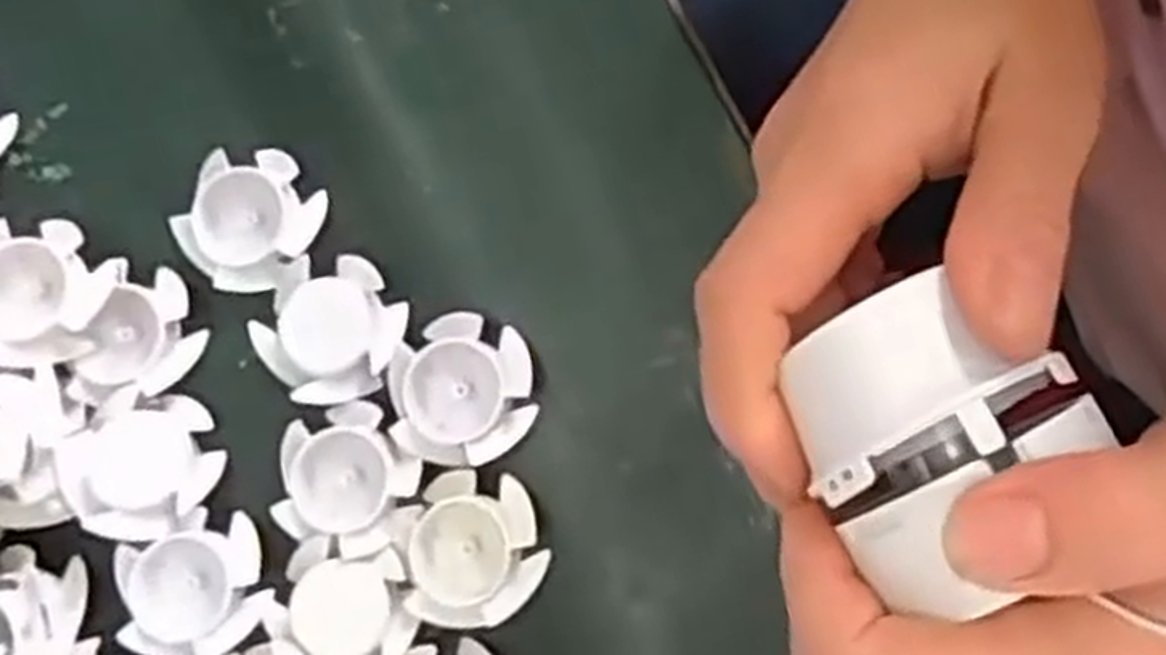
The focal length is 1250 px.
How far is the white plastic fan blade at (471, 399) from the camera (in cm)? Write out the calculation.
Opposite edges: (462, 311), (462, 466)
Actual size ≈ 4.3 cm
Size in the image = 466 - 311 = 155 px
Distance = focal length · actual size / size in the image = 1250 · 4.3 / 155 = 34.7 cm
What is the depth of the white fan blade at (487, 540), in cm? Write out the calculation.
Opposite edges: (471, 471), (471, 630)
Actual size ≈ 4.3 cm
Size in the image = 630 - 471 = 159 px
Distance = focal length · actual size / size in the image = 1250 · 4.3 / 159 = 33.8 cm
